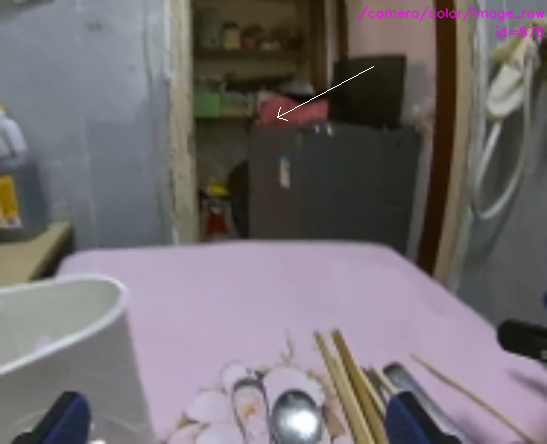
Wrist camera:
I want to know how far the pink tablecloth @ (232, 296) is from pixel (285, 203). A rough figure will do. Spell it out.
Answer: eight hundred ninety-seven millimetres
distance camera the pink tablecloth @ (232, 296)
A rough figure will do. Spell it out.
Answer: three hundred seventy-one millimetres
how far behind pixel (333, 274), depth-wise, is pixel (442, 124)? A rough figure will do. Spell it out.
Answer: four hundred eighty-eight millimetres
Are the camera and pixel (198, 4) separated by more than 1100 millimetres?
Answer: yes
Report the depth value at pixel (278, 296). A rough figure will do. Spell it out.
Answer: three hundred seventy-seven millimetres
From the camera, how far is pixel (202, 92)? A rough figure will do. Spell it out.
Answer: one thousand seven hundred sixty-nine millimetres
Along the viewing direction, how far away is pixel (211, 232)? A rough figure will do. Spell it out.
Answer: one thousand six hundred eighty-six millimetres
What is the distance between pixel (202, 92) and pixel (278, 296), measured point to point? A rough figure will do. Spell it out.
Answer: one thousand six hundred twenty-three millimetres
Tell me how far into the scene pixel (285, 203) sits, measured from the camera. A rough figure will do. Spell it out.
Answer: one thousand two hundred fifty-three millimetres
